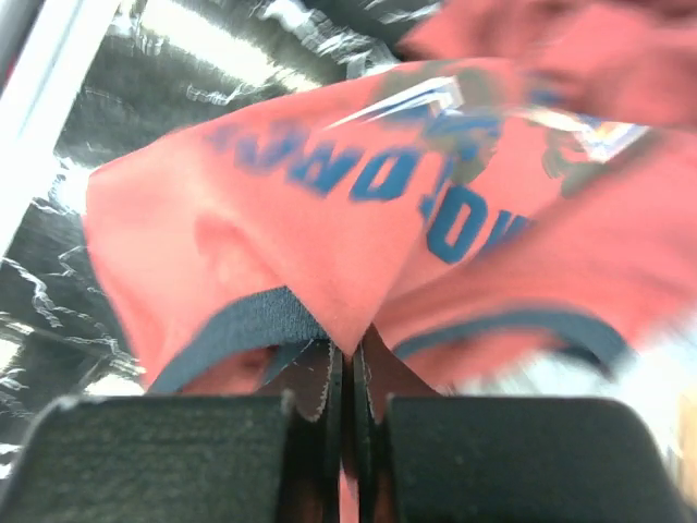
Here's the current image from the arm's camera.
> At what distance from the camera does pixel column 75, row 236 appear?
22.2 centimeters
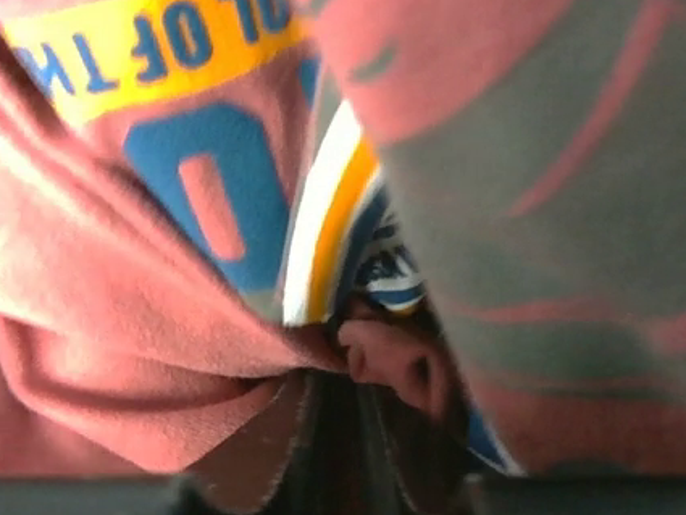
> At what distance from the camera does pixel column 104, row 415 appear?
11.9 centimeters
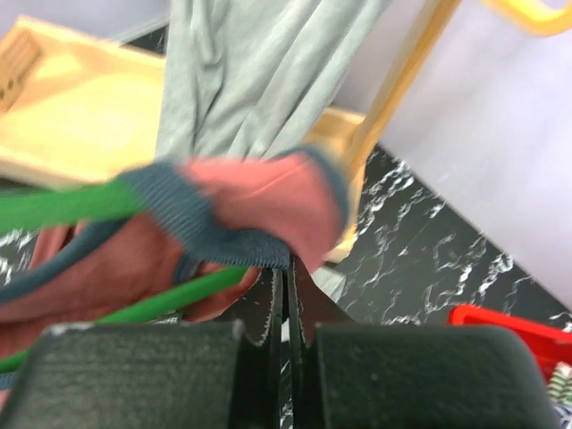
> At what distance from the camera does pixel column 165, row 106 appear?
43.2 centimeters
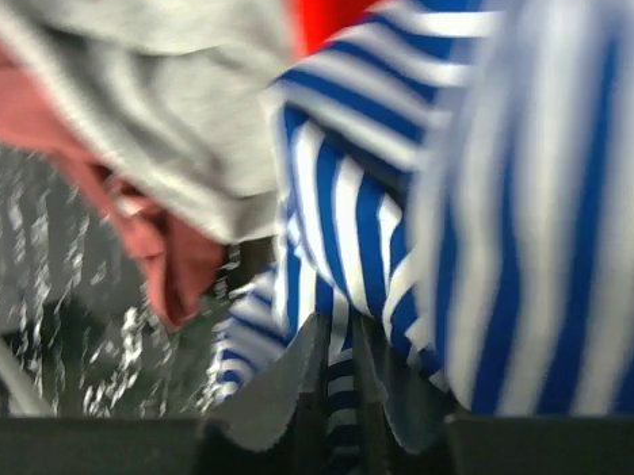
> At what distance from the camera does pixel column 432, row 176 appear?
11.6 centimeters
